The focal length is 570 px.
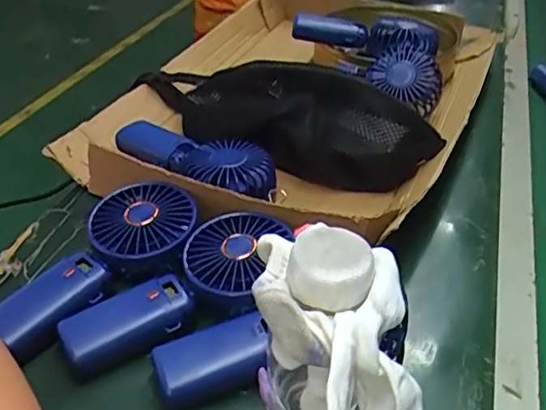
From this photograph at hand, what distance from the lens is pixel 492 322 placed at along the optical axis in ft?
1.428

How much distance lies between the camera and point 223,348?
0.381m

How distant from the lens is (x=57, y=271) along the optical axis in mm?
445

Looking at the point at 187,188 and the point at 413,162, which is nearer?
the point at 187,188

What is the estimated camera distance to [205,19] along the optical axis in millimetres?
1333

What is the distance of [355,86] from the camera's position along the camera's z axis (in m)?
0.560

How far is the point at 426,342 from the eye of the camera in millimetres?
424

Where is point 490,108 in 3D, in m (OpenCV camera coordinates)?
(0.266, -0.118, 0.701)

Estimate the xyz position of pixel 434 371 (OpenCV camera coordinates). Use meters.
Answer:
(0.116, 0.119, 0.409)

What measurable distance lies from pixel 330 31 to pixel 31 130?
1575mm

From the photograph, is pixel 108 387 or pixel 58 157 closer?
pixel 108 387

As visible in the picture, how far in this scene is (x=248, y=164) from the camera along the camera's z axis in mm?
522

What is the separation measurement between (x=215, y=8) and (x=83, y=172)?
0.871 metres

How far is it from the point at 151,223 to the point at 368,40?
1.203ft

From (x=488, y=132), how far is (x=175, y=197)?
1.296 ft

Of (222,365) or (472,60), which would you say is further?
(472,60)

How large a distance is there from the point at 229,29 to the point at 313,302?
2.138 ft

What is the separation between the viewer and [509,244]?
0.552m

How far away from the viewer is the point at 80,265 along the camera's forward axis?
440 mm

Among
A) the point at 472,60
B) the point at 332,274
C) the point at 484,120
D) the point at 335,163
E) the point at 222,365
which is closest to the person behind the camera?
the point at 332,274

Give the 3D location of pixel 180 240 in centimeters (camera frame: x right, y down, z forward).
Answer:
(-7.3, 2.8, 45.1)

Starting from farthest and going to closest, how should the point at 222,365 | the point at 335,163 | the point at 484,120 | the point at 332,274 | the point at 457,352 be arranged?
the point at 484,120 > the point at 335,163 > the point at 457,352 > the point at 222,365 > the point at 332,274

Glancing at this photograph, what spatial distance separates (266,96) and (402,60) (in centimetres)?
17.7
